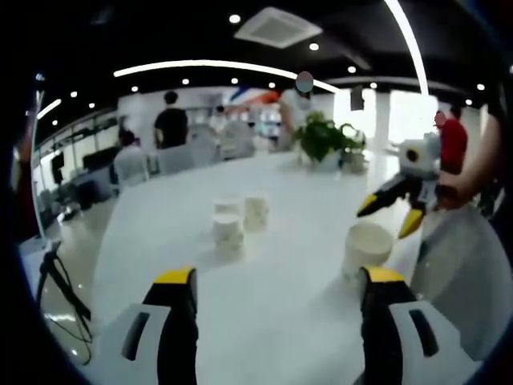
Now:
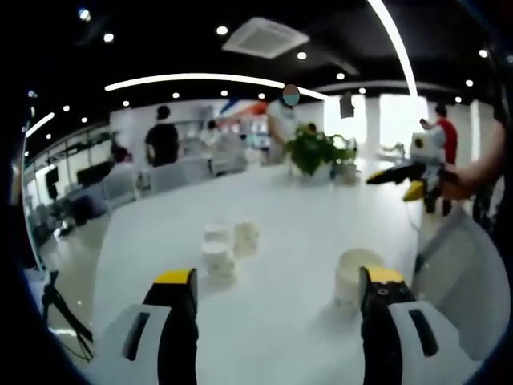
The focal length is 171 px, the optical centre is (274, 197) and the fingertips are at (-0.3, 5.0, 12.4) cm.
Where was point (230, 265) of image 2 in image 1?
[240, 237]
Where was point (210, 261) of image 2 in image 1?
[220, 231]
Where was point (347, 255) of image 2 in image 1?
[358, 227]
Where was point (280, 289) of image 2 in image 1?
[288, 264]
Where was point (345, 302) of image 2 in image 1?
[355, 276]
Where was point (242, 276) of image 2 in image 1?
[250, 251]
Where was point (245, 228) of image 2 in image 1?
[255, 204]
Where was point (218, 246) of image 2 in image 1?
[228, 217]
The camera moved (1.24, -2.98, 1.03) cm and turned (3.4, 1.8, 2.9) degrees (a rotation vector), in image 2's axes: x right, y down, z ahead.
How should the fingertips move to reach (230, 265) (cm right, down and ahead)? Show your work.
Same point in image 1: (240, 237)
Lens distortion: too large to triangulate
Depth by eye: about 29.0 cm
Right of the camera: about -8.1 cm
Down from the camera: about 12.6 cm
From the fingertips = (right, down, depth) - fingertips = (-8.1, 12.6, 29.0) - (-0.3, 5.0, 12.4) = (-7.8, 7.6, 16.6) cm
Between the fingers? no
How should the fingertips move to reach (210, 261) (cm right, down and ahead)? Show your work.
Same point in image 1: (220, 231)
Lens distortion: too large to triangulate
Depth by eye: about 27.2 cm
Right of the camera: about -11.3 cm
Down from the camera: about 11.2 cm
From the fingertips = (right, down, depth) - fingertips = (-11.3, 11.2, 27.2) - (-0.3, 5.0, 12.4) = (-11.0, 6.2, 14.8) cm
Between the fingers? no
